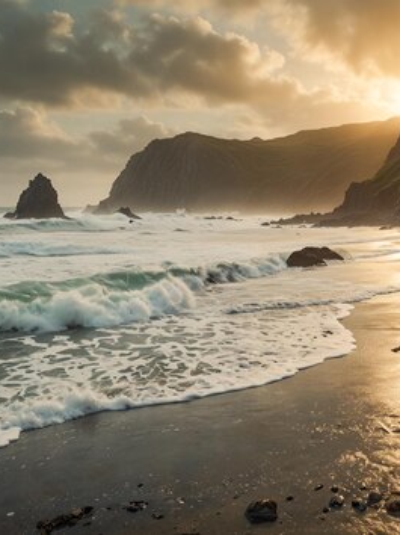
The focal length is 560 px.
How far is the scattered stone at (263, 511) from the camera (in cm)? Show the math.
Edge pixels: (244, 512), (278, 512)
True size ≈ 34.5 cm
Size in pixels = 278 - 244 = 34 px
Depth = focal length × true size / size in pixels = 560 × 34.5 / 34 = 568.2 cm
